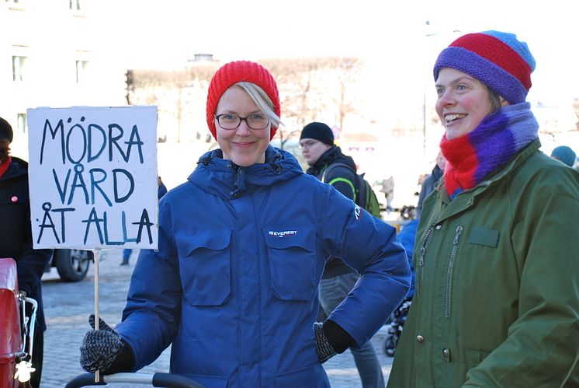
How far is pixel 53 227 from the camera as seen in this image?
3.06 m

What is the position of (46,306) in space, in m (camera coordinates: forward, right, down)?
(11.70, -3.35, 1.55)

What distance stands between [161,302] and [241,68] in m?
0.86

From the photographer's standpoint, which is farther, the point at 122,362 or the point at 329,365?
the point at 329,365

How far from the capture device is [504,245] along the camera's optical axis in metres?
2.36

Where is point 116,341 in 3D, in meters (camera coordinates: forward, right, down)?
(2.74, -0.56, 0.48)

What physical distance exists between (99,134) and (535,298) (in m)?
1.62

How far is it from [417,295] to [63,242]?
1287 mm

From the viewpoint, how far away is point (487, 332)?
240cm

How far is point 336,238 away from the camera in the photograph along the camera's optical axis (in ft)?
9.81

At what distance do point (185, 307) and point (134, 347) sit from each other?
0.72ft

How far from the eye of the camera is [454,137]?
2.62m

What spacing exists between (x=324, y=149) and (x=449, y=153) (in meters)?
4.08

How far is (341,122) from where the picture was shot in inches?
1882

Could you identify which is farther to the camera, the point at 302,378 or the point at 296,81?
the point at 296,81

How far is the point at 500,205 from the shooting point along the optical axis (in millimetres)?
2426

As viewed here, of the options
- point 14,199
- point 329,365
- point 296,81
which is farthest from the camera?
point 296,81

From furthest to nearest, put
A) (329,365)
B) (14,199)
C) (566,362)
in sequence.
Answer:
1. (329,365)
2. (14,199)
3. (566,362)

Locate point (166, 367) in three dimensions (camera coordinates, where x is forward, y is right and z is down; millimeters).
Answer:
(7703, -1115, 1569)

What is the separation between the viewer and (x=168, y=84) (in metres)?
50.4

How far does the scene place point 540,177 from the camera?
236 centimetres

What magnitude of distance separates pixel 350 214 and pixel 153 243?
704mm

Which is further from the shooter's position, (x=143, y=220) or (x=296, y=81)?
(x=296, y=81)
